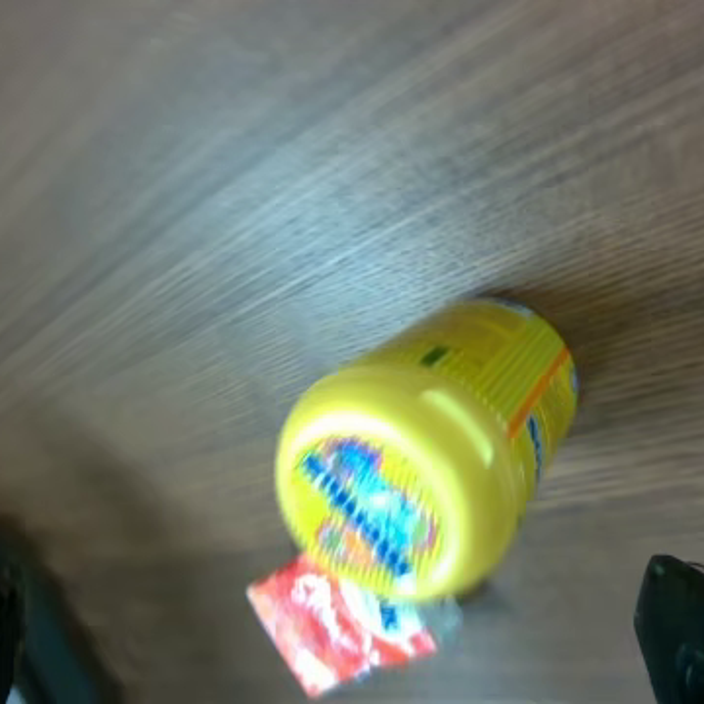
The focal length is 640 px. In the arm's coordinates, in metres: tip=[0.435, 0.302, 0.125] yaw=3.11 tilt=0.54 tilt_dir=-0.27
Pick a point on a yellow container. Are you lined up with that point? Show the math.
Yellow container: pixel (423, 433)
Spot straight below the gripper: (428, 475)
Offset right in the image ≈ -0.002 m
Offset up in the image ≈ 0.008 m
Image right, in the arm's axes = (cos(yaw), sin(yaw)) = (cos(3.11), sin(3.11)) = (-1.000, 0.032)
Image up, in the arm's axes = (-sin(yaw), cos(yaw)) = (-0.032, -1.000)
Move = offset right × image right + offset up × image up = -0.002 × (-1.000, 0.032) + 0.008 × (-0.032, -1.000) = (0.002, -0.008) m
New position = tip + move = (0.435, 0.302) + (0.002, -0.008) = (0.437, 0.294) m
Distance to move = √(0.002² + (-0.008)²) = 0.008 m
Lined up (within 0.02 m)? 0.008 < 0.02, so yes
